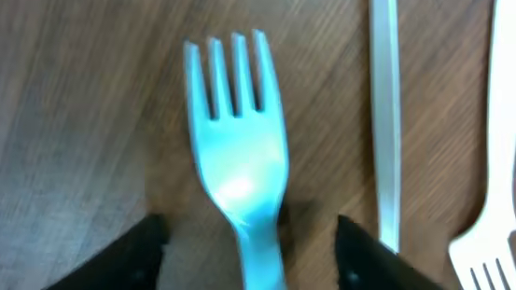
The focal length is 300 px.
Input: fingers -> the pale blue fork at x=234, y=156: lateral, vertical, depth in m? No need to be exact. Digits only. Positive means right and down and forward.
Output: (0.00, -0.03, 0.00)
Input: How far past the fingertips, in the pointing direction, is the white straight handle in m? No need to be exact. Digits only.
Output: 0.02
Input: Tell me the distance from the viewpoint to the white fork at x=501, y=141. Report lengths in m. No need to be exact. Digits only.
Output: 0.11
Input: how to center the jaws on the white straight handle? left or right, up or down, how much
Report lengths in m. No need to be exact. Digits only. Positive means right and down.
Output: (0.04, -0.04)
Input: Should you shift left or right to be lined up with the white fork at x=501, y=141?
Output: right
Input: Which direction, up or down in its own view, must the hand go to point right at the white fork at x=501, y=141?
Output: up
